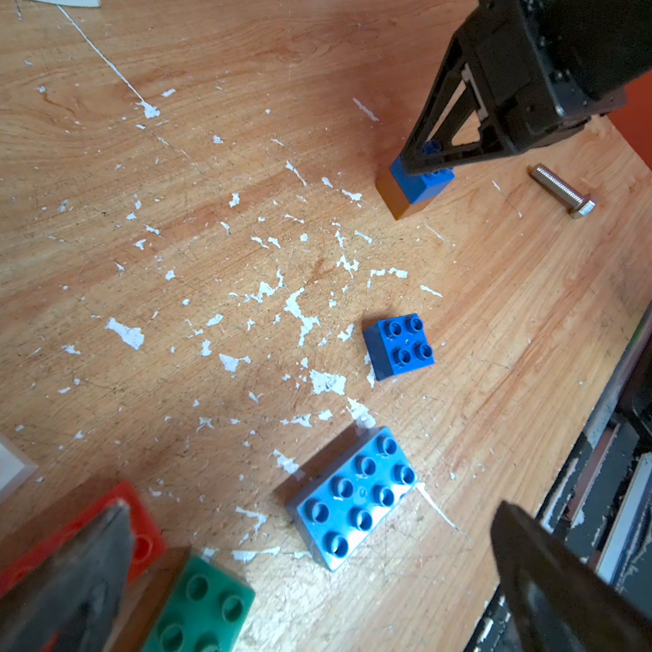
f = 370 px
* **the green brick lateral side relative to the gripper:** left
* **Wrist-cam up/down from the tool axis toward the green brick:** down
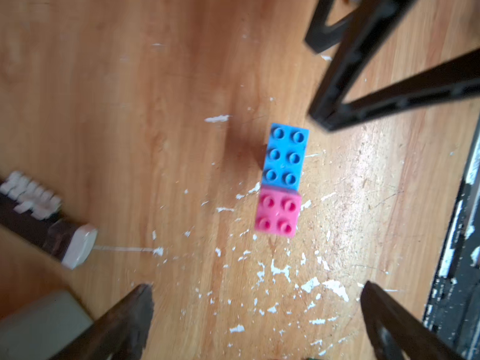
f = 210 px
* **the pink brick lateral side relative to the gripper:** right
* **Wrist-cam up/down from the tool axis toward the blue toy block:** up
